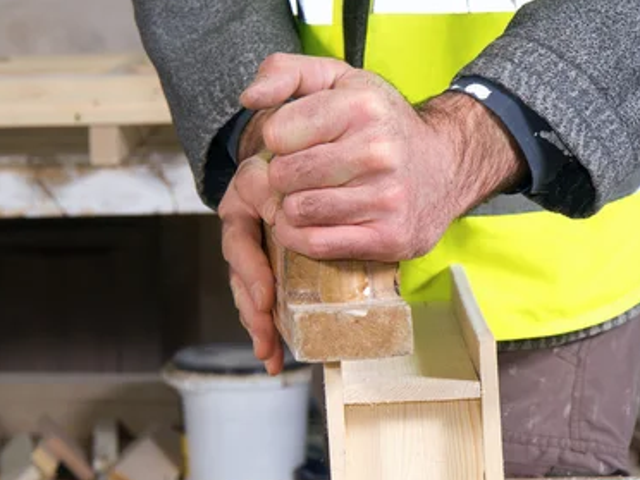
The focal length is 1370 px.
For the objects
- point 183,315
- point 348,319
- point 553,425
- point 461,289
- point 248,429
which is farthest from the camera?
point 183,315

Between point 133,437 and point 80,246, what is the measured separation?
2.76 feet

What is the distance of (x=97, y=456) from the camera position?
3.50 metres

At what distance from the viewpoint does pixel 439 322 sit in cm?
141

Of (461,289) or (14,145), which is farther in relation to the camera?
(14,145)

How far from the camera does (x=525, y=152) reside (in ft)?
4.04

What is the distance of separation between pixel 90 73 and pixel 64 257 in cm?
151

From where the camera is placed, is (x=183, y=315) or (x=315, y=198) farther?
(x=183, y=315)

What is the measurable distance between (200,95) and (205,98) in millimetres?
14

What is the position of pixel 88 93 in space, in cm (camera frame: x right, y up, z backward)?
(-49, 31, -285)

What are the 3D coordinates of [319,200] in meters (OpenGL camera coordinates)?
(0.00, 0.03, -1.13)

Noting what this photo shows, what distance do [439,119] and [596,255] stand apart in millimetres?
459

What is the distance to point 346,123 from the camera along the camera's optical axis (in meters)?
1.11

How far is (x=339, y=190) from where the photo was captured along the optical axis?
3.70ft

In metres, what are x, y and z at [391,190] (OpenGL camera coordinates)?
(0.06, 0.04, -1.13)

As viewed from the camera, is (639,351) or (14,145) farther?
(14,145)

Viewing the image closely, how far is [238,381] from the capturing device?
3.19 m

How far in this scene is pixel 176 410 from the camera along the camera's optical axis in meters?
3.75

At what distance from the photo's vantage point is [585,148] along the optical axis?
3.99 feet

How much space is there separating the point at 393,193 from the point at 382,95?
0.08m

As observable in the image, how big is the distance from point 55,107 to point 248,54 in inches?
56.2

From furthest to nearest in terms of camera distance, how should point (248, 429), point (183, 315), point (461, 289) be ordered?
point (183, 315)
point (248, 429)
point (461, 289)

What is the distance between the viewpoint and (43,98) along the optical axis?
9.33 feet
